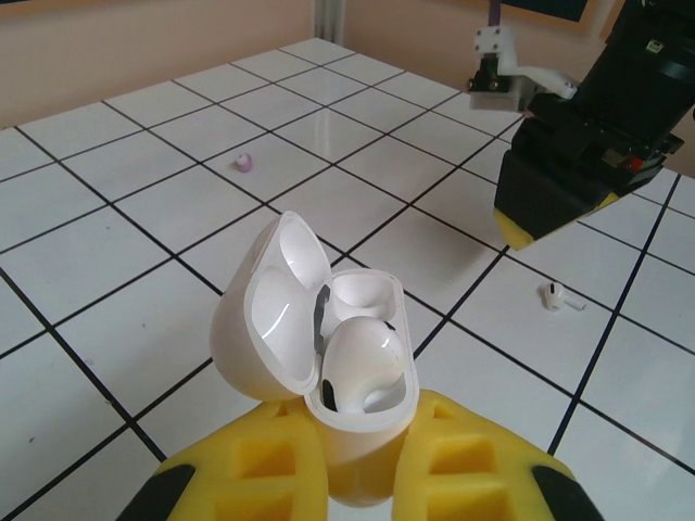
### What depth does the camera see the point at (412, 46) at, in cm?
About 71 centimetres

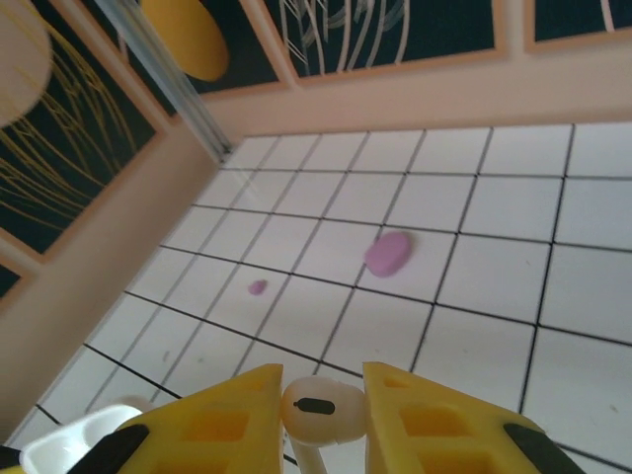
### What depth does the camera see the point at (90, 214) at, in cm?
About 68 centimetres

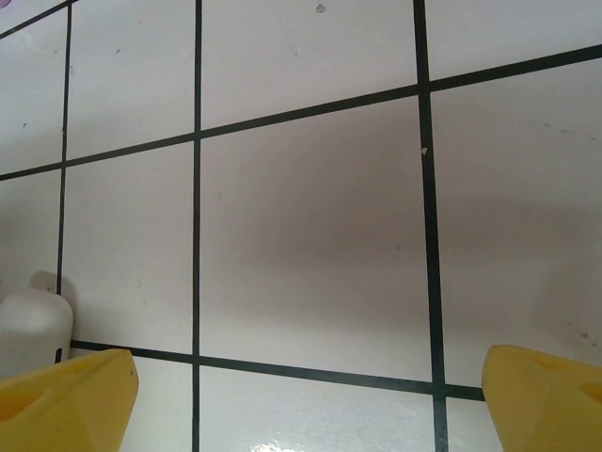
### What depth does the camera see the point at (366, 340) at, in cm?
About 13 centimetres

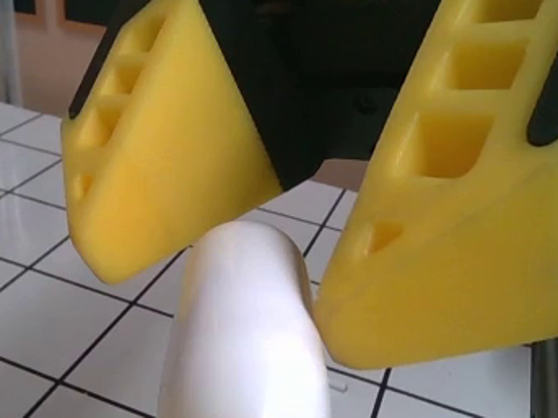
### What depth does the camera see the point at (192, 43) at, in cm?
About 14 centimetres

